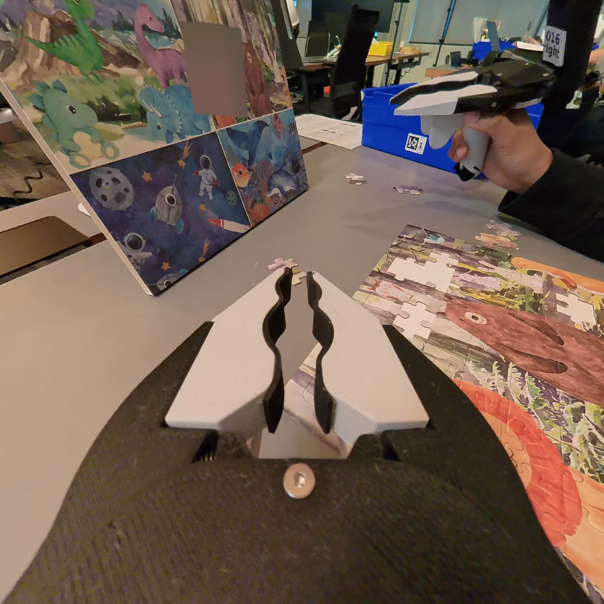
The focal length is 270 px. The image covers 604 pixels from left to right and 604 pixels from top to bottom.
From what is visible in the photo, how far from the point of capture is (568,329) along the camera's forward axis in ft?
0.773

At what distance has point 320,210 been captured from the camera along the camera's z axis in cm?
38.6

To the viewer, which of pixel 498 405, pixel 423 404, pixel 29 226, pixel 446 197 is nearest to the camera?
pixel 423 404

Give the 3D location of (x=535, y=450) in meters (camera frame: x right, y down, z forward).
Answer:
(0.147, 0.093, 0.166)

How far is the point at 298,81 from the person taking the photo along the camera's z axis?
2241 millimetres

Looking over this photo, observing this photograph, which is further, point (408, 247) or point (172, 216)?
point (408, 247)

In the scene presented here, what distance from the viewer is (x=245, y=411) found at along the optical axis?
6.7 cm

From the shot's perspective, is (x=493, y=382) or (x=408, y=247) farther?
(x=408, y=247)

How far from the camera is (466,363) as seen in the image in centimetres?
21.1

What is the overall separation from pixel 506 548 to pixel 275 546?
3.7 cm

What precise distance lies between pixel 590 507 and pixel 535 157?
347mm

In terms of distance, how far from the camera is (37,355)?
209mm

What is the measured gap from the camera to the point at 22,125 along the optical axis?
8.784 ft

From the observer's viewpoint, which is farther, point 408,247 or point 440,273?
point 408,247

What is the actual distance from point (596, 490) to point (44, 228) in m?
0.567

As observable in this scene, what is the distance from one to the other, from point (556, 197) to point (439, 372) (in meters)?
0.379

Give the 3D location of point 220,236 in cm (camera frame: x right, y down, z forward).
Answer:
(-9.4, -7.5, 30.5)

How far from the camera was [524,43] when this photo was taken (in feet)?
3.921

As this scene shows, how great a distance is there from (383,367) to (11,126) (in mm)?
4332

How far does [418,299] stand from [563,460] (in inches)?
5.79

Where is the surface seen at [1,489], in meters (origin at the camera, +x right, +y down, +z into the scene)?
(-0.166, 0.104, 0.149)

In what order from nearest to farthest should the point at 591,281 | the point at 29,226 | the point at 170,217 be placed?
the point at 170,217
the point at 591,281
the point at 29,226

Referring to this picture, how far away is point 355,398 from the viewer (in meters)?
0.070
